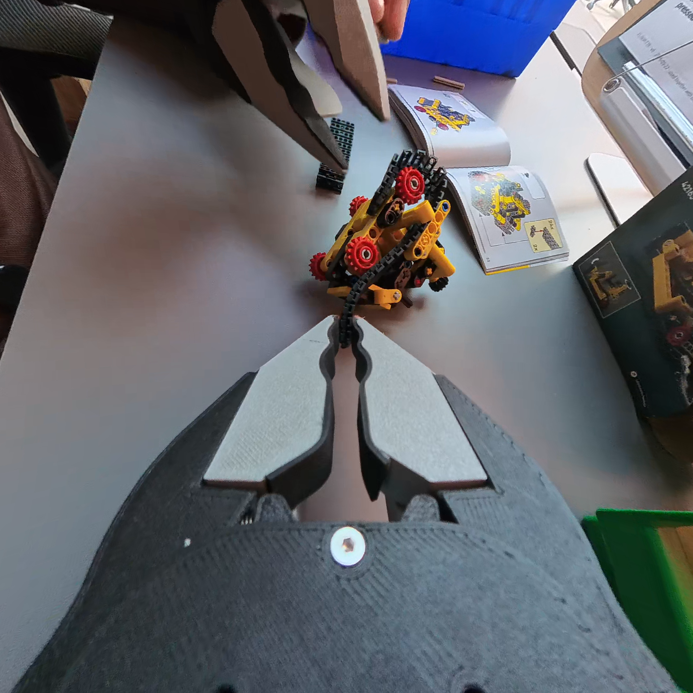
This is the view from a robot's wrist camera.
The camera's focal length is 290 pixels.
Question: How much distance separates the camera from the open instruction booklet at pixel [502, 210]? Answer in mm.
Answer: Estimated at 255 millimeters.

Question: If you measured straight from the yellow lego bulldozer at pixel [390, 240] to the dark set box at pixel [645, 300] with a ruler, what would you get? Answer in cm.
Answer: Just about 20.0 centimeters.

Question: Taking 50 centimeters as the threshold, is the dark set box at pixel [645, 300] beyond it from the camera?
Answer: no

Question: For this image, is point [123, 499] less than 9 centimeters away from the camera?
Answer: no

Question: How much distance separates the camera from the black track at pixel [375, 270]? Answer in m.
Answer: Estimated at 0.141 meters.

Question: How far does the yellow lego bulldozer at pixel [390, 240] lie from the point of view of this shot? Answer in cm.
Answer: It's 15.6 centimeters away.

